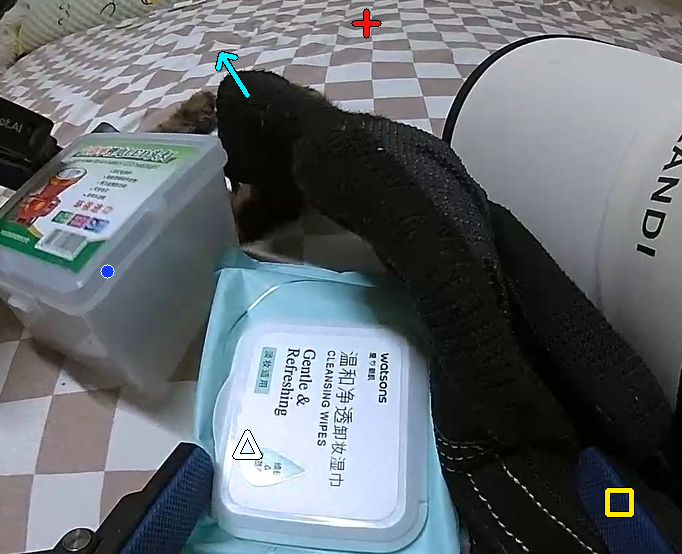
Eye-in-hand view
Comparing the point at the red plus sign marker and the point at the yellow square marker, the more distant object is the point at the red plus sign marker.
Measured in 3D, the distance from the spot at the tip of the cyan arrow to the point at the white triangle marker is 0.455 metres.
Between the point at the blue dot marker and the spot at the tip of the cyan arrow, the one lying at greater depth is the spot at the tip of the cyan arrow.
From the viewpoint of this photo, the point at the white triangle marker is 0.109 metres away.
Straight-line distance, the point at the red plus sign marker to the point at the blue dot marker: 0.491 metres.
